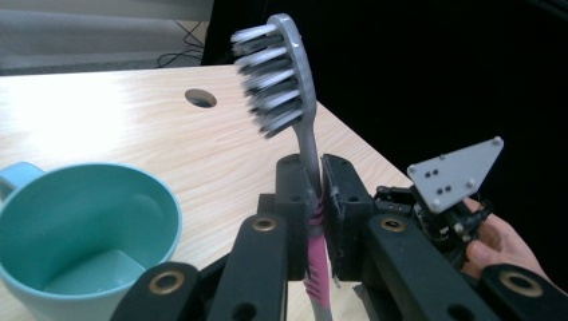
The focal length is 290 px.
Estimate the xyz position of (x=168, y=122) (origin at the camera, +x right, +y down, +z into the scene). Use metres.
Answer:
(-0.154, -0.051, 0.385)

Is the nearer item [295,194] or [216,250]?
[295,194]

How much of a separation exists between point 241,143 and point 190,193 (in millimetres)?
120

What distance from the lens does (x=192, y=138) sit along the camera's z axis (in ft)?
1.259

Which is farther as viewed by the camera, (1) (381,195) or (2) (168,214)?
(1) (381,195)

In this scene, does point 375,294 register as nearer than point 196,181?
Yes

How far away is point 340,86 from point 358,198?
119.3 cm

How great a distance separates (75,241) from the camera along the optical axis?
20.9 centimetres

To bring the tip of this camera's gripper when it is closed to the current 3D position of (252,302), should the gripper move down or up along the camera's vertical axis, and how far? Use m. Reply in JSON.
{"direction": "down", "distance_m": 0.017}

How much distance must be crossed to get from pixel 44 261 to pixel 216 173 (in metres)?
0.189

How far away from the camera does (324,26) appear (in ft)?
3.910

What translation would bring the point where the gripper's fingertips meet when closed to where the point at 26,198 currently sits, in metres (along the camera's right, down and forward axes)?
(-0.150, 0.013, 0.044)

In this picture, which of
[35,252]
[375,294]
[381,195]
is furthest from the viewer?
[381,195]

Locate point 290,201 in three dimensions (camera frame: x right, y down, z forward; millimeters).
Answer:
(2, 11, 79)

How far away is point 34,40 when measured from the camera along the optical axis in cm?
134.6

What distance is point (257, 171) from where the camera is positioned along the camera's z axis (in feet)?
1.279

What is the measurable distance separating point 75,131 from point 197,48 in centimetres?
182.2

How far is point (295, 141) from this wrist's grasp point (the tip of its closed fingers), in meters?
0.365

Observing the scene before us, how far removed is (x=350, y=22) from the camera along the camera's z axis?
1.113 metres

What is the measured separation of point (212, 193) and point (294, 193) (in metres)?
0.266

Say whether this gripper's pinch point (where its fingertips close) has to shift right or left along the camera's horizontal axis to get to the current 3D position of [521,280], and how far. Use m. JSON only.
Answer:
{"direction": "right", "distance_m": 0.037}

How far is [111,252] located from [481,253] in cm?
30.9

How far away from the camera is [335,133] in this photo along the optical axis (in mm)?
552

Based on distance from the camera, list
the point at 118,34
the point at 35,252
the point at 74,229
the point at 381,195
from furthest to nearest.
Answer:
the point at 118,34, the point at 381,195, the point at 74,229, the point at 35,252

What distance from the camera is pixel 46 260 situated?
0.193 m

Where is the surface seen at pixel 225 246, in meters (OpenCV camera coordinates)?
(-0.059, 0.087, 0.292)

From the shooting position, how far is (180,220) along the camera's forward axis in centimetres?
17.8
